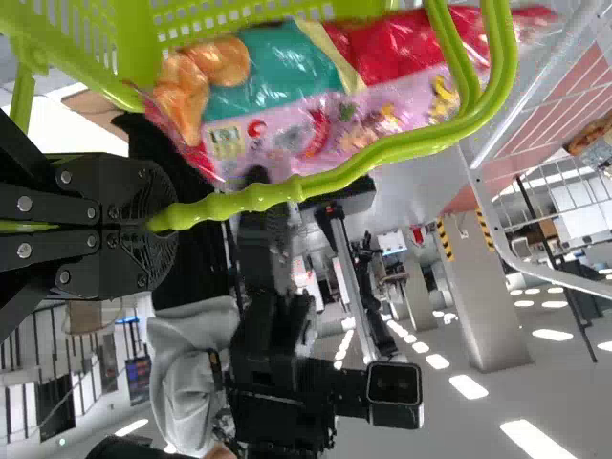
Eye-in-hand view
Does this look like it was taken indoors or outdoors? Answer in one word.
Indoors
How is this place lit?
Brightly, by rows of ceiling lights
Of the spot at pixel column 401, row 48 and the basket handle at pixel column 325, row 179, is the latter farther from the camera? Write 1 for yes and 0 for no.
0
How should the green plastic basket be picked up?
By its handles, keeping it level
